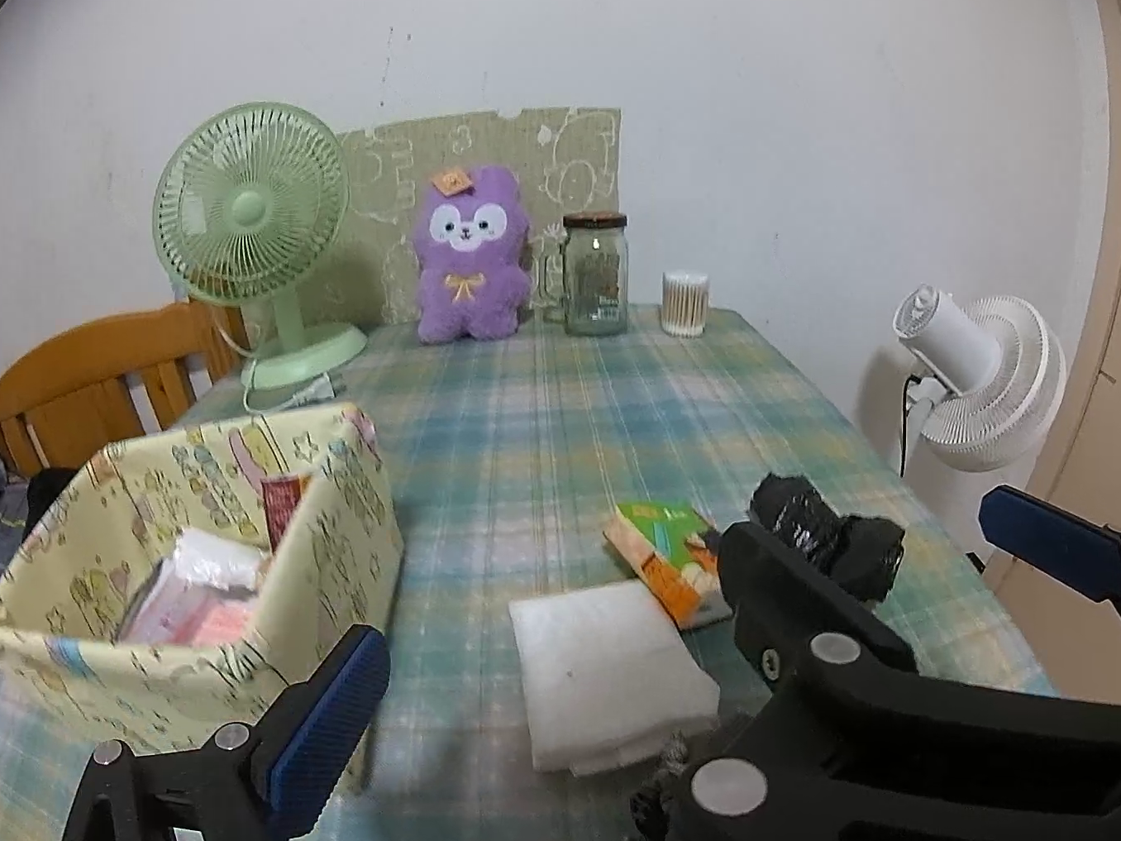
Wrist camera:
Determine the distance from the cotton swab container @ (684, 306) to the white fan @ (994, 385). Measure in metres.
0.461 m
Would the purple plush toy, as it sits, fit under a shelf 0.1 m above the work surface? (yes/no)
no
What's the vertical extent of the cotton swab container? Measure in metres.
0.065 m
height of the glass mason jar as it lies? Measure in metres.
0.137 m
